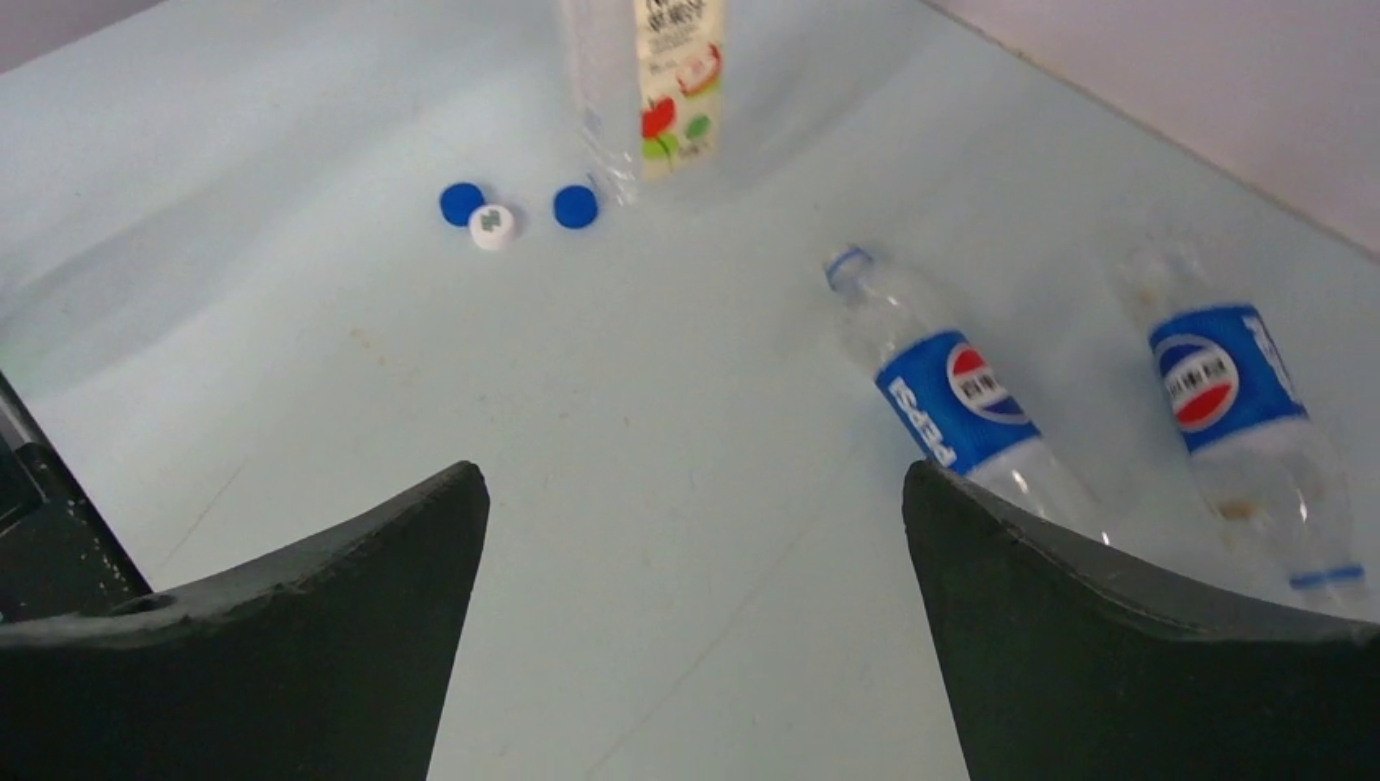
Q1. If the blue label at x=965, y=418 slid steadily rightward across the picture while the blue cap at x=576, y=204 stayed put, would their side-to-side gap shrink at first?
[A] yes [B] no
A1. B

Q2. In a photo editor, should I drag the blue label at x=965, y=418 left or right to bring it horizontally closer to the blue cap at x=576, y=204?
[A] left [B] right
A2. A

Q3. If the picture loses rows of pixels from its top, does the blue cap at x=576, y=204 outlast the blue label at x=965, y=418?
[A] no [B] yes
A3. A

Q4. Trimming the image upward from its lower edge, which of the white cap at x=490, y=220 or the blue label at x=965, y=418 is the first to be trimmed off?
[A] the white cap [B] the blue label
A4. B

